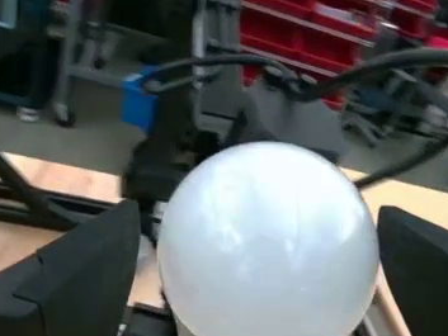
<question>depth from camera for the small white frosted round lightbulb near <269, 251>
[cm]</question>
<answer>~9.6 centimetres.</answer>
